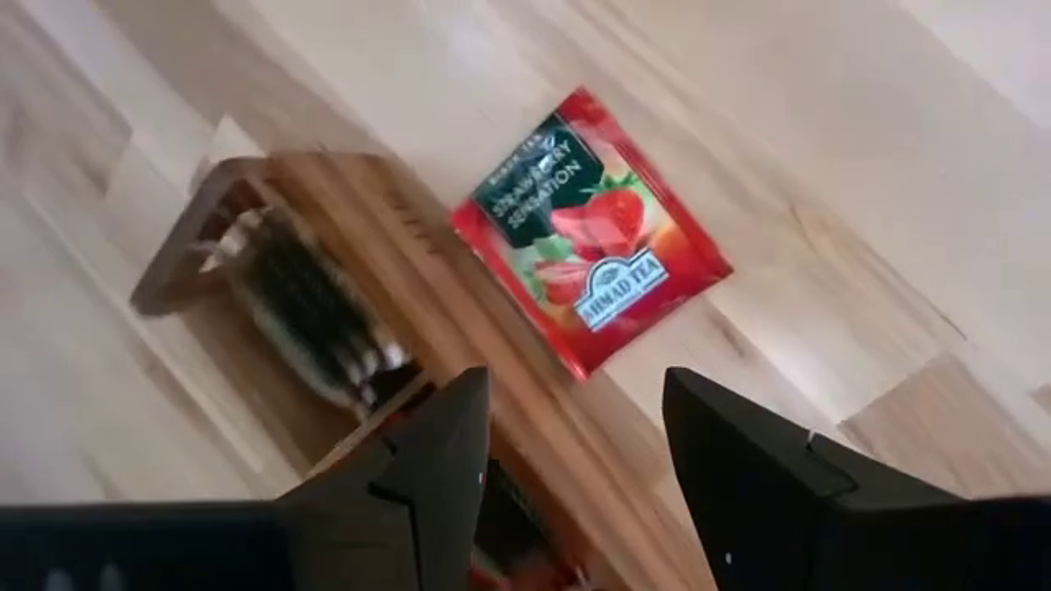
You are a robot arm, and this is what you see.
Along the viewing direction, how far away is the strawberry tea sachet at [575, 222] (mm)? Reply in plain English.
The strawberry tea sachet at [575, 222] is at a depth of 179 millimeters.

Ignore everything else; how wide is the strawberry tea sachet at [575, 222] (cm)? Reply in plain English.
The real width of the strawberry tea sachet at [575, 222] is roughly 7 centimeters.

